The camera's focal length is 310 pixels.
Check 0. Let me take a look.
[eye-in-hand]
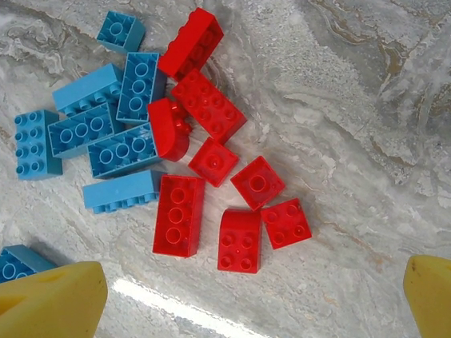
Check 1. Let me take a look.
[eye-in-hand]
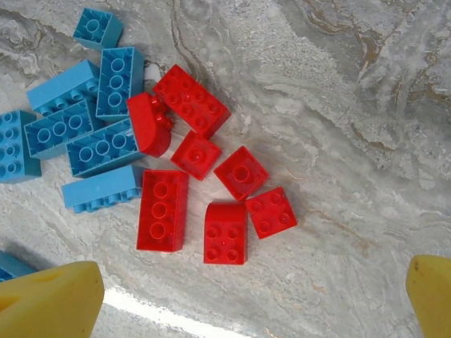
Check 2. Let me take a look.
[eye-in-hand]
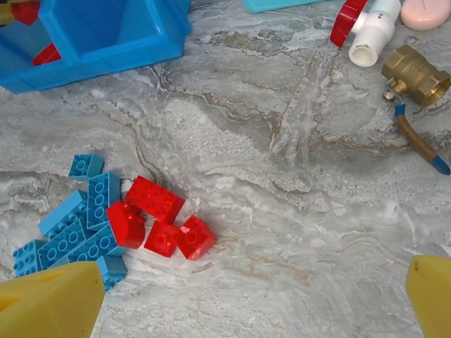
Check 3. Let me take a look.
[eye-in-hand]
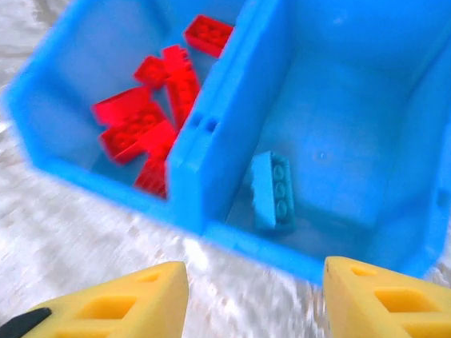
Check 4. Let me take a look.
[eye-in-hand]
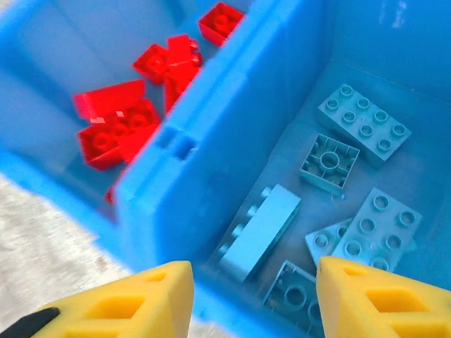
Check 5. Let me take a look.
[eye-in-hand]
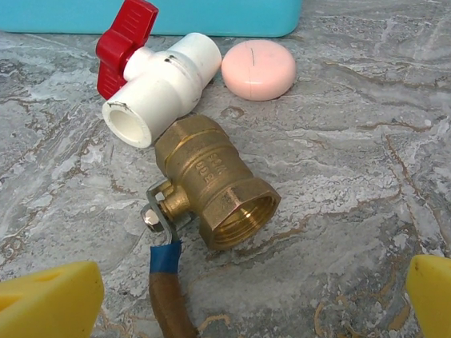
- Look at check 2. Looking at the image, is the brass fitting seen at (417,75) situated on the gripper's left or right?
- right
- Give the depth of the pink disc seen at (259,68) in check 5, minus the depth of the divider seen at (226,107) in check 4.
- 5.1 centimetres
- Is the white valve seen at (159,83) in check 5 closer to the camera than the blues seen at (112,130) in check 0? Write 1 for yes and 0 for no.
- 1
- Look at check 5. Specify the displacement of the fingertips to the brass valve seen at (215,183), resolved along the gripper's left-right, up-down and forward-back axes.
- 1.6 centimetres left, 0.5 centimetres up and 4.4 centimetres forward
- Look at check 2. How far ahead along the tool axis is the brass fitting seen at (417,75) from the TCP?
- 22.4 centimetres
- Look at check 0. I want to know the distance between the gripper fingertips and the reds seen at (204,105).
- 19.4 centimetres
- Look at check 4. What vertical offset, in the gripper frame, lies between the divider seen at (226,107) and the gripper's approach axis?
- 3.0 centimetres up
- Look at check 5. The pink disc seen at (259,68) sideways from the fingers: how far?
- 0.5 centimetres right
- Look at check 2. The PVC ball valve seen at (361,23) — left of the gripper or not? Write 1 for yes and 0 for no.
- 0
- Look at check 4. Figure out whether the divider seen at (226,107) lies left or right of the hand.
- left
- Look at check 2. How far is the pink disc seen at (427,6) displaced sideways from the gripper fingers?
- 18.9 centimetres right
